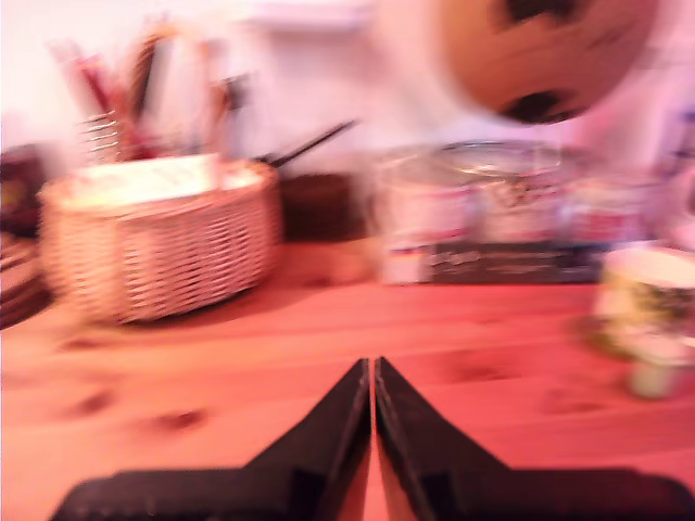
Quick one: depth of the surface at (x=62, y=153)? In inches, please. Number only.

25.6

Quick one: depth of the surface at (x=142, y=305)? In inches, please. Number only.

18.0

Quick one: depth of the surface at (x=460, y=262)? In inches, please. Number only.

22.1

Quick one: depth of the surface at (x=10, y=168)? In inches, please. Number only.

22.7

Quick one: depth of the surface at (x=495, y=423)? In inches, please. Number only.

14.5

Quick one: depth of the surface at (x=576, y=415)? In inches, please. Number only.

14.9

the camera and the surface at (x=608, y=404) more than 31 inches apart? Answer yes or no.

no

